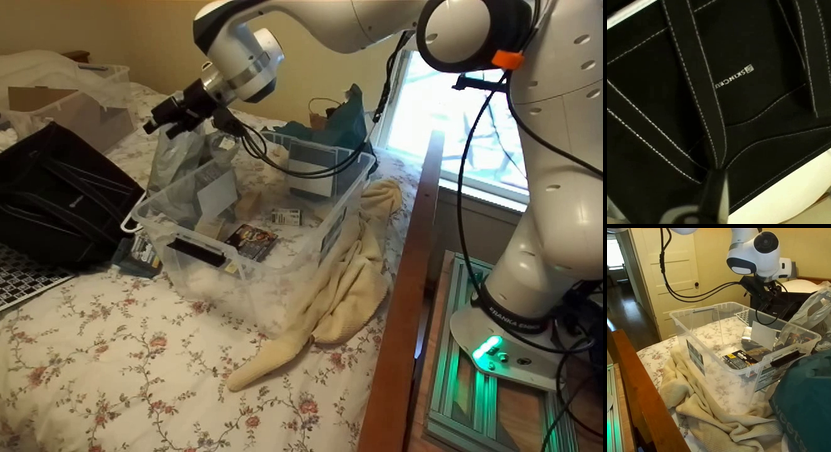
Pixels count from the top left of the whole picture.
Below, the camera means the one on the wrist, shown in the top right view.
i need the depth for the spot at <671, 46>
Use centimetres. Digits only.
46.6
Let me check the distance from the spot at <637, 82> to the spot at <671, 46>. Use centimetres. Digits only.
6.4
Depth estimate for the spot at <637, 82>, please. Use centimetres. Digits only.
48.8
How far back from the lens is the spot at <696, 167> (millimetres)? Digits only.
632
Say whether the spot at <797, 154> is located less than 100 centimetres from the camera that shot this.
Yes
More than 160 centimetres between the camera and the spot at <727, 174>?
No
